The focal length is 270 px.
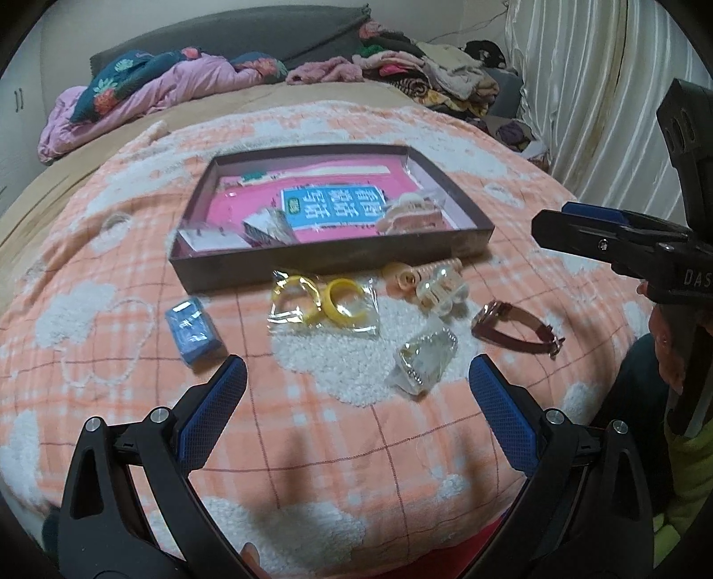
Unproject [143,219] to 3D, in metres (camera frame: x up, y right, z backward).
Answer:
(0.082, -0.274, -0.268)

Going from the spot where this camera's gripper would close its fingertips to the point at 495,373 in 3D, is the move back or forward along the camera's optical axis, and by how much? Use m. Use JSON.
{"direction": "back", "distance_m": 0.038}

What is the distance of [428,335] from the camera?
0.645 ft

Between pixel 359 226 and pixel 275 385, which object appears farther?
pixel 359 226

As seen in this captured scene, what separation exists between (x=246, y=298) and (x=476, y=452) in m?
0.213

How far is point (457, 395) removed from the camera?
0.179m

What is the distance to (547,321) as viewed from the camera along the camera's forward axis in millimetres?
225

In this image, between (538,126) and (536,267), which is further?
(538,126)

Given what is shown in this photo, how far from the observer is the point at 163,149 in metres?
0.447

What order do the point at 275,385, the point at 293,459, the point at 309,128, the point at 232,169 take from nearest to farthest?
the point at 293,459, the point at 275,385, the point at 232,169, the point at 309,128

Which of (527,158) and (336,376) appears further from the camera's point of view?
(527,158)

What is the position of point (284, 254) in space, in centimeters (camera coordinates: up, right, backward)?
(2.2, -5.5, -20.6)

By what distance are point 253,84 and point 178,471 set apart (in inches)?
62.77

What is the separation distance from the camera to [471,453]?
0.152m

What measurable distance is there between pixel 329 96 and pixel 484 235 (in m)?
0.920

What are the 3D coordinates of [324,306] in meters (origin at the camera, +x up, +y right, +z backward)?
(-0.017, -0.023, -0.202)

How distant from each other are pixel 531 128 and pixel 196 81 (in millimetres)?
1927

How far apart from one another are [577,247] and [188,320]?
0.235 m

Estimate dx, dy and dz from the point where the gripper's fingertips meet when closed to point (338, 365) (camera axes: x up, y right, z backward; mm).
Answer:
(-23, -12, -58)

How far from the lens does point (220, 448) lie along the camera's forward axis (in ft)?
0.453

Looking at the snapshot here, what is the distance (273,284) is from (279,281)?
0.016 metres

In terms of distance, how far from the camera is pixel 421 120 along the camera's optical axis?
0.673 m

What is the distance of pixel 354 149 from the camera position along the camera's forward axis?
1.245ft

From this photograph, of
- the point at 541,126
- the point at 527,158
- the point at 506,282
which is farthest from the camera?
the point at 541,126

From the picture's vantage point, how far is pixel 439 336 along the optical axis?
19.6 centimetres

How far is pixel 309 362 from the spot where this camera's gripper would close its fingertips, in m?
0.068

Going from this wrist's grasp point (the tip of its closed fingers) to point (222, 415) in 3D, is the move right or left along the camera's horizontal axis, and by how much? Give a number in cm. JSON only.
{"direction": "left", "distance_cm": 4.8}
